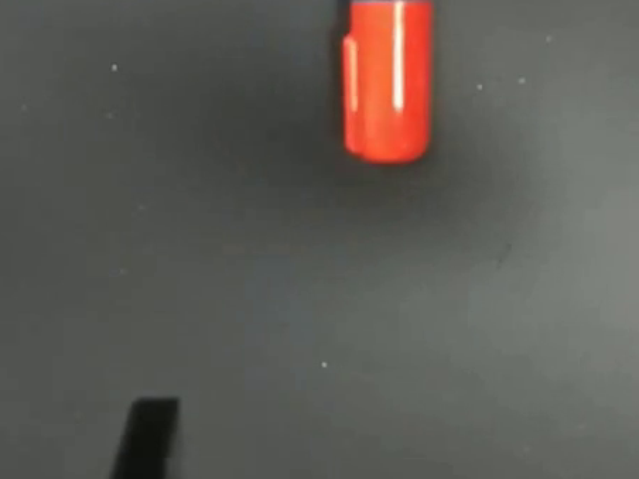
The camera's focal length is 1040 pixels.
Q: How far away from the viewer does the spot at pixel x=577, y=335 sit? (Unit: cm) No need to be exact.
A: ~27 centimeters.
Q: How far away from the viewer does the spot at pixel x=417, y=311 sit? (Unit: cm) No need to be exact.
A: ~27 centimeters.
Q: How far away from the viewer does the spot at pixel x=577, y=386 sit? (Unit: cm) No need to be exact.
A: ~28 centimeters.
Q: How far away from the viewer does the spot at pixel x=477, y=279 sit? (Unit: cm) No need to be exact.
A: ~27 centimeters.
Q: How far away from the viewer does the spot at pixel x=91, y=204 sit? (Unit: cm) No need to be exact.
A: ~26 centimeters.
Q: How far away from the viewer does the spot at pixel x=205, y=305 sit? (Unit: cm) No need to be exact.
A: ~26 centimeters.
